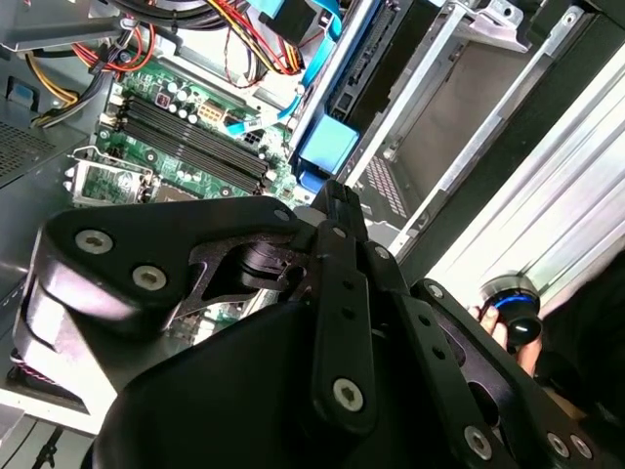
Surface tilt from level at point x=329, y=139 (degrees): 4
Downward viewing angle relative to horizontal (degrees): 59
